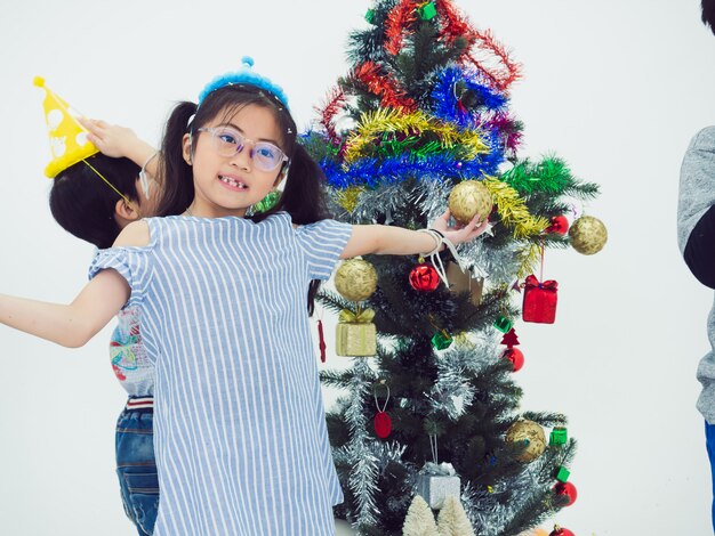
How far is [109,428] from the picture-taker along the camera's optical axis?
2.07m

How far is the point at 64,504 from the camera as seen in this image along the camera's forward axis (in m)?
2.00

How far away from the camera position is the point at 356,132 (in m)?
1.44

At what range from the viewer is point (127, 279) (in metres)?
0.98

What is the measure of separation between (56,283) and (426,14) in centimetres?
108

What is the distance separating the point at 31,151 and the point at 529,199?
45.8 inches

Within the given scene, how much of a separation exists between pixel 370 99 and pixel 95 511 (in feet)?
3.81

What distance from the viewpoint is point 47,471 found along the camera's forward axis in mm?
1995

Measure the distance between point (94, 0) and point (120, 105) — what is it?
0.26 metres

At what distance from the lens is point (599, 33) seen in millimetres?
2238

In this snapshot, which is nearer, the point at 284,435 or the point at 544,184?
the point at 284,435

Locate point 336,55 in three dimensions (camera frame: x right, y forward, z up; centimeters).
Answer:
(-5, 208, 49)

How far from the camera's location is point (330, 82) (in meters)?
2.08

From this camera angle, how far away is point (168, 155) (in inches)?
45.7

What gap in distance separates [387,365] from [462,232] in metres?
0.31

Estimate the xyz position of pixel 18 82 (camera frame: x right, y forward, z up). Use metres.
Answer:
(-0.75, 2.00, 0.41)

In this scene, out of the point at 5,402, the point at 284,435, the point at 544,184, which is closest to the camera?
the point at 284,435

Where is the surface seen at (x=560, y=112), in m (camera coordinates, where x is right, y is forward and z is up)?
(0.49, 2.19, 0.38)

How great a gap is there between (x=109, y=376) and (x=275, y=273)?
1135 millimetres

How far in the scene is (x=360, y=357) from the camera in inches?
59.5

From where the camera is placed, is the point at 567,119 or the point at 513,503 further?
the point at 567,119

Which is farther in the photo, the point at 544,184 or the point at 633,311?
the point at 633,311

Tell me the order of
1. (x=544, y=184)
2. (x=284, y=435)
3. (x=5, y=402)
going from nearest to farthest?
(x=284, y=435)
(x=544, y=184)
(x=5, y=402)
